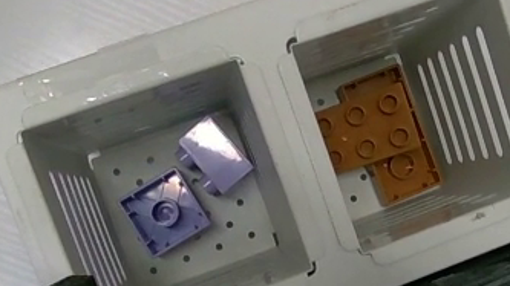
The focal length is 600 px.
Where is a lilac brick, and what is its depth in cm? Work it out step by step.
Pixel: (166, 213)
Edges: (147, 182), (182, 241)
Size in pixels = √((182 - 147)² + (241 - 182)²) = 69 px
Real size ≈ 3.2 cm
Depth = focal length × real size / size in pixels = 600 × 3.2 / 69 = 27.8 cm
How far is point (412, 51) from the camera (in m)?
0.288
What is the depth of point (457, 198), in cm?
25.6
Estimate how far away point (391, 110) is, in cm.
27.5
